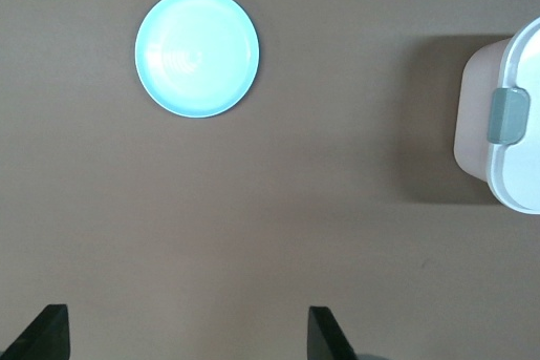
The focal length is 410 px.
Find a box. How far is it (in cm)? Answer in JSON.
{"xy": [515, 119], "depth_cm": 46.8}
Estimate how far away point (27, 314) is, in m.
0.718
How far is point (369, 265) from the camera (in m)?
0.673
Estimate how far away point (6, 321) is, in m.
0.723
